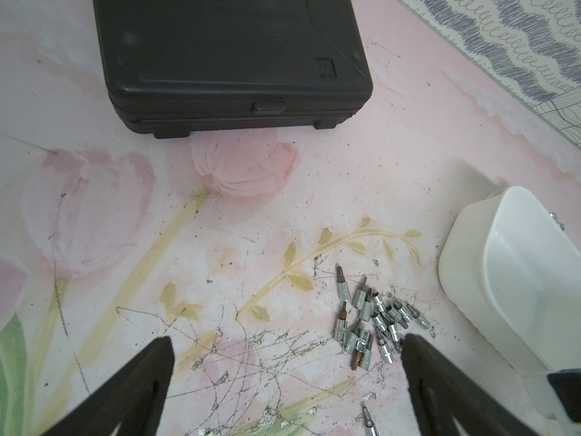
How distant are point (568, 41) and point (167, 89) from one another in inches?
24.13

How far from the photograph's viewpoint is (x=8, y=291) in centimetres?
16.7

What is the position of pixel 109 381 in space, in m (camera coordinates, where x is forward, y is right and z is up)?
(0.072, -0.053, -0.045)

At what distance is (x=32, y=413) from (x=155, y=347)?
165 millimetres

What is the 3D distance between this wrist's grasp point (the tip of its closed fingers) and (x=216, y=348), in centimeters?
14.2

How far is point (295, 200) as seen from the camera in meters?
0.26

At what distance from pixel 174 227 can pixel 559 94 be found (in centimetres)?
71.5

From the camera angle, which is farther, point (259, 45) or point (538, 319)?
point (538, 319)

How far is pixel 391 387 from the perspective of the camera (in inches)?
10.55

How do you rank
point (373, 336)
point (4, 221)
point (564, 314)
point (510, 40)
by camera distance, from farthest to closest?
point (510, 40) → point (564, 314) → point (373, 336) → point (4, 221)

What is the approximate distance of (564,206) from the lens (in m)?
0.47

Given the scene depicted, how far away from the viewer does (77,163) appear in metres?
0.19

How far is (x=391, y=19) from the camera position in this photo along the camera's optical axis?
37.0cm

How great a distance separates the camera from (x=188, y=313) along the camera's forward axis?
207mm

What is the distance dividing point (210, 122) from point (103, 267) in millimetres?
138

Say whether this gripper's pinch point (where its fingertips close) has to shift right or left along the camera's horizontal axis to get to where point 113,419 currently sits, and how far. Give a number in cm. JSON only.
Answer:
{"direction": "left", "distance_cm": 4.6}

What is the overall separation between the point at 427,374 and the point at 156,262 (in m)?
0.20

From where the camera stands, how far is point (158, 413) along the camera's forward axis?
0.09 metres

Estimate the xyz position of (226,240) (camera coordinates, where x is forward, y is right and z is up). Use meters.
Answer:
(0.228, -0.060, -0.019)

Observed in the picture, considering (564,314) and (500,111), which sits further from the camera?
(500,111)

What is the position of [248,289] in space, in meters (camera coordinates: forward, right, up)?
(0.228, -0.039, -0.061)

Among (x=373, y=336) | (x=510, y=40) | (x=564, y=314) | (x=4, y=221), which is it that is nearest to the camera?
(x=4, y=221)

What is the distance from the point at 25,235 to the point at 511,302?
21.77 inches

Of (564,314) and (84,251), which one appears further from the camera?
(564,314)

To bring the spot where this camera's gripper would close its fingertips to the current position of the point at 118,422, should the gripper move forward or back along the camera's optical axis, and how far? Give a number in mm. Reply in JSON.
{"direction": "back", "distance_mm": 28}

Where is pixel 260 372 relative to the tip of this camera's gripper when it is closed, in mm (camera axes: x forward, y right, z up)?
(125, -26, -80)

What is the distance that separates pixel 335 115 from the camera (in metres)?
0.26
